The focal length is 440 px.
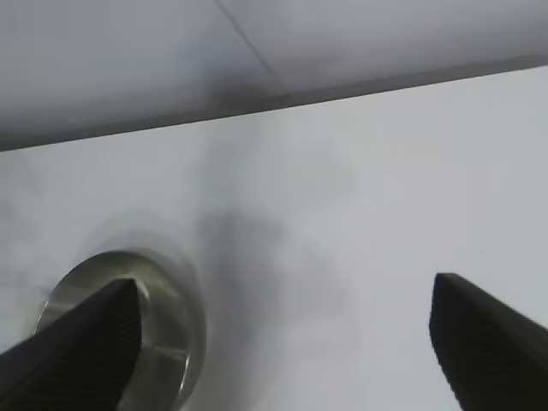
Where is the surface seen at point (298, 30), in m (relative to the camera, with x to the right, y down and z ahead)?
(0.026, -0.200, 0.532)

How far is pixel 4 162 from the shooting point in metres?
0.68

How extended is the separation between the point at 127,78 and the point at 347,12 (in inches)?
12.57

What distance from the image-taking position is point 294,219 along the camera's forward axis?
0.53 metres

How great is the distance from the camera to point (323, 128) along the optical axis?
567mm

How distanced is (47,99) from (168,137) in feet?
0.70

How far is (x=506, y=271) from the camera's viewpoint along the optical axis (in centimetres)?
44.8

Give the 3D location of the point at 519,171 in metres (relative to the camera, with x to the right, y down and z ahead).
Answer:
(0.264, -0.027, 0.483)

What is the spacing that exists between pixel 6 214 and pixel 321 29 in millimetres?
502

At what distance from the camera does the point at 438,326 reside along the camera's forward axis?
0.384ft

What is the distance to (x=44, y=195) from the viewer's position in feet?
2.07

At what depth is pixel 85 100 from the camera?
2.234 ft

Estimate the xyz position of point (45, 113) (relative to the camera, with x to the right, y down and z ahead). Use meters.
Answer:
(-0.372, -0.133, 0.715)

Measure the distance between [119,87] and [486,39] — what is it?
0.50 metres

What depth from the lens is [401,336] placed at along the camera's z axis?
463 mm

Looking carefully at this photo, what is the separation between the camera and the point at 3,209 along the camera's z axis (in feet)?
2.08

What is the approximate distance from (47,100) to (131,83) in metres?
0.15

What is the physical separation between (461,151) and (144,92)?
45.0cm
